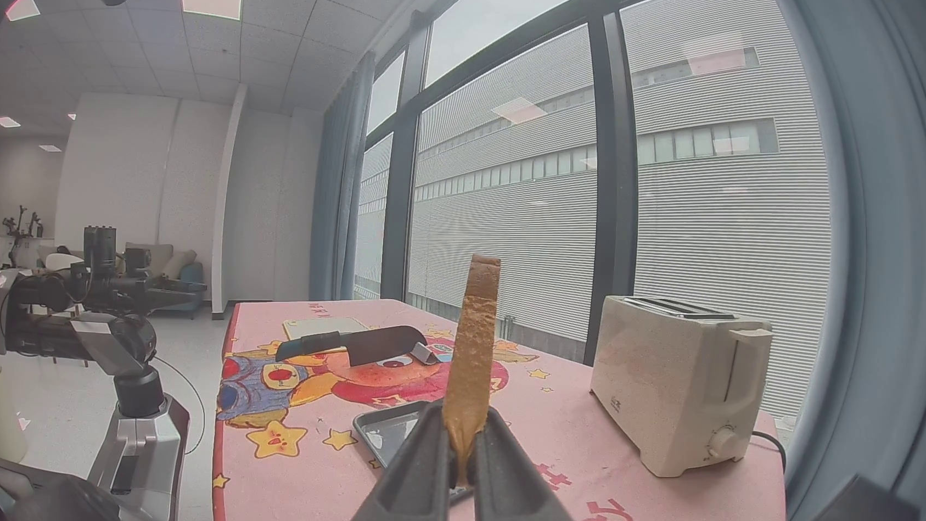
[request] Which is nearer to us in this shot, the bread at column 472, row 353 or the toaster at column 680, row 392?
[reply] The bread.
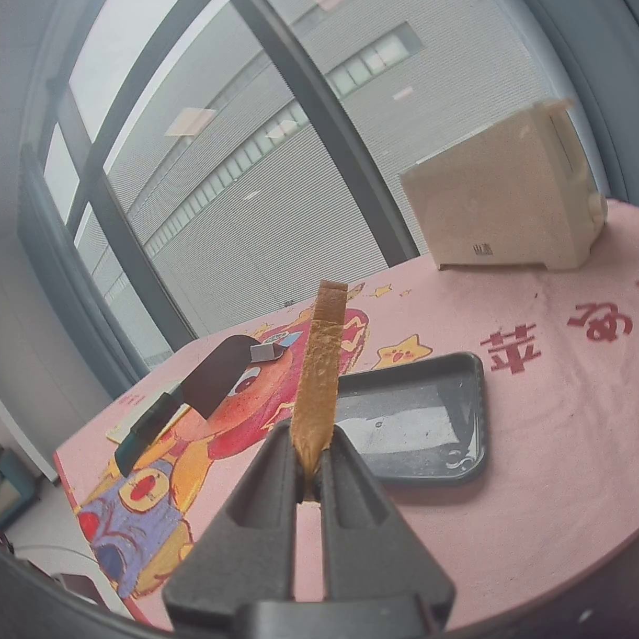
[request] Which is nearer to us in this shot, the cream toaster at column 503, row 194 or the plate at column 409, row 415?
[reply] The plate.
